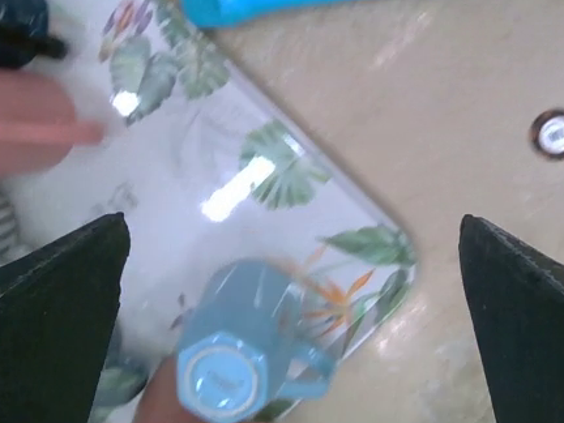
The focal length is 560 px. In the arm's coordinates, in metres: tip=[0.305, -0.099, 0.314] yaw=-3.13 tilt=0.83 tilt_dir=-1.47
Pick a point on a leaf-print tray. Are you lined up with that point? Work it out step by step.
Leaf-print tray: pixel (223, 187)
Going straight down, the gripper lands at: (346, 157)
Error right in the image: about -0.097 m
Error up in the image: about -0.025 m
Image right, in the arm's axes = (cos(yaw), sin(yaw)) = (cos(-3.13), sin(-3.13)) = (-1.000, -0.012)
Image up, in the arm's axes = (-sin(yaw), cos(yaw)) = (0.012, -1.000)
Move = error right * image right + error up * image up = -0.097 * (-1.000, -0.012) + (-0.025) * (0.012, -1.000) = (0.097, 0.026) m
New position = tip + move = (0.305, -0.099) + (0.097, 0.026) = (0.402, -0.073) m
Distance to move = sqrt(0.097^2 + 0.026^2) = 0.100 m
Lined up (within 0.02 m)? 0.100 >= 0.02, so no
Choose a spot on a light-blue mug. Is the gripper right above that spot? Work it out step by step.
Light-blue mug: pixel (243, 344)
Going straight down, the gripper lands at: (346, 157)
Error right in the image: about -0.057 m
Error up in the image: about -0.109 m
Image right, in the arm's axes = (cos(yaw), sin(yaw)) = (cos(-3.13), sin(-3.13)) = (-1.000, -0.012)
Image up, in the arm's axes = (-sin(yaw), cos(yaw)) = (0.012, -1.000)
Move = error right * image right + error up * image up = -0.057 * (-1.000, -0.012) + (-0.109) * (0.012, -1.000) = (0.056, 0.110) m
New position = tip + move = (0.305, -0.099) + (0.056, 0.110) = (0.361, 0.011) m
Distance to move = sqrt(0.056^2 + 0.110^2) = 0.123 m
Lined up (within 0.02 m)? 0.123 >= 0.02, so no
